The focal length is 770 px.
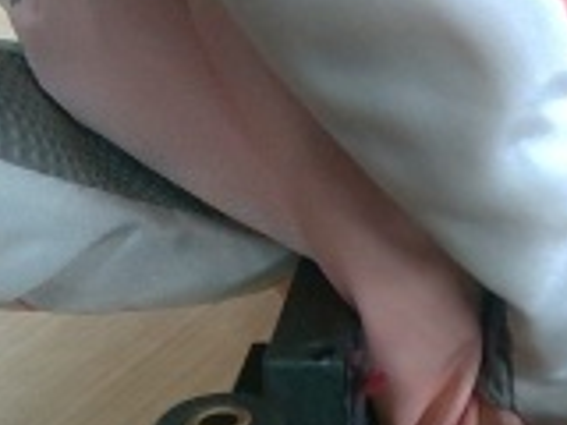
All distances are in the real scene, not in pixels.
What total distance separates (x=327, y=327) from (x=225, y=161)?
0.02 m

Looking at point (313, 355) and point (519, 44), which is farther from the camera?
point (313, 355)

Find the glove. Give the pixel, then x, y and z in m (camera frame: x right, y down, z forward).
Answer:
(508, 118), at (0.018, -0.008, 0.061)

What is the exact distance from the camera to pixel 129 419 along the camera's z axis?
20.3 cm

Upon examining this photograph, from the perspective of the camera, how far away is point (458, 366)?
0.269ft

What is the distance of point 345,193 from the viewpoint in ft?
0.27

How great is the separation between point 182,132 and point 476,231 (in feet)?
0.12

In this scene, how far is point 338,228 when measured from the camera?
0.08 metres

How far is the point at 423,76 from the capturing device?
0.06 metres

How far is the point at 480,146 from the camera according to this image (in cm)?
6.3

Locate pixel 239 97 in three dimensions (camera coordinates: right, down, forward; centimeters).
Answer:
(-0.4, -1.2, 8.3)

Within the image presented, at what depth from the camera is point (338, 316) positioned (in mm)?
86

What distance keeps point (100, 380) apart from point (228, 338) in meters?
0.04

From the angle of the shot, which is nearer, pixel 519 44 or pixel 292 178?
pixel 519 44

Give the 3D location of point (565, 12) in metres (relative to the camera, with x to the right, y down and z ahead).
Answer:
(0.023, -0.016, 0.061)

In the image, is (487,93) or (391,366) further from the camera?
(391,366)

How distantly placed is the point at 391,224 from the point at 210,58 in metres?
0.03

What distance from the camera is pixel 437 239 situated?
2.79 inches
